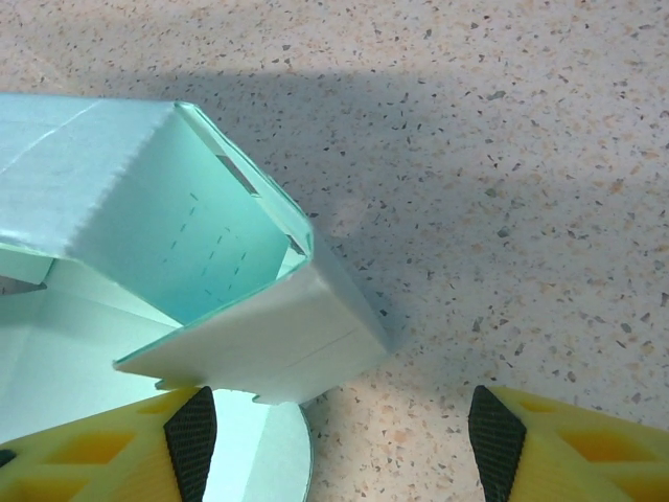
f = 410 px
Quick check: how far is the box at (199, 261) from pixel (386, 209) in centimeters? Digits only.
10
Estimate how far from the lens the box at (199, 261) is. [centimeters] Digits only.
9
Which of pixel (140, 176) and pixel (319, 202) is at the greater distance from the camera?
pixel (319, 202)
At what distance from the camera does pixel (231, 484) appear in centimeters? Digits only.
16
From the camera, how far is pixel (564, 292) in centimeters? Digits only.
14
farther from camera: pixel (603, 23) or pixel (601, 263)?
pixel (603, 23)
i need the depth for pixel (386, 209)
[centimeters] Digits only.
17
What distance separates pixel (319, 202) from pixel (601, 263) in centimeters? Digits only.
11
